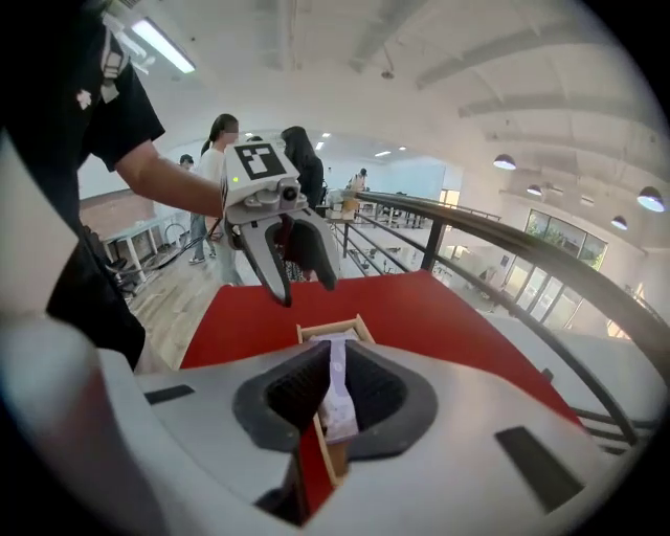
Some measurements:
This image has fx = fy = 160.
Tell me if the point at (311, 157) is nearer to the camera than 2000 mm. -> yes
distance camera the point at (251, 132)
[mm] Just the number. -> 2612
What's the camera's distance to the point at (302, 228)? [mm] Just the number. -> 211
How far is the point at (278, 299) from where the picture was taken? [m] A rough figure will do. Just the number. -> 0.14
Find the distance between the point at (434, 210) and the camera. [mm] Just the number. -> 661
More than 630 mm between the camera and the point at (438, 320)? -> no
